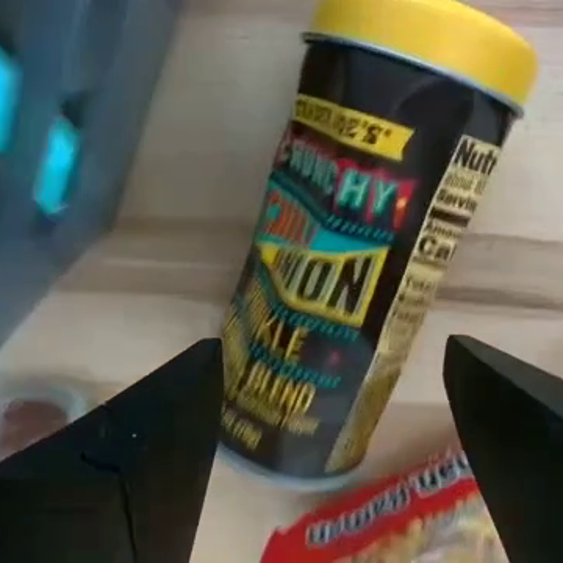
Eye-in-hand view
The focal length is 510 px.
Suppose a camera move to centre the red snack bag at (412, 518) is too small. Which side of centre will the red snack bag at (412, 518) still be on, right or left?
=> right
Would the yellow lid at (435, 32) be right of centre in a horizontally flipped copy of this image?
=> no
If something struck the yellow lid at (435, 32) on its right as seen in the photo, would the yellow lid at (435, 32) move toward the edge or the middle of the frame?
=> the middle
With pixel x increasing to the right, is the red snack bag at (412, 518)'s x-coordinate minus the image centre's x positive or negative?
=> positive
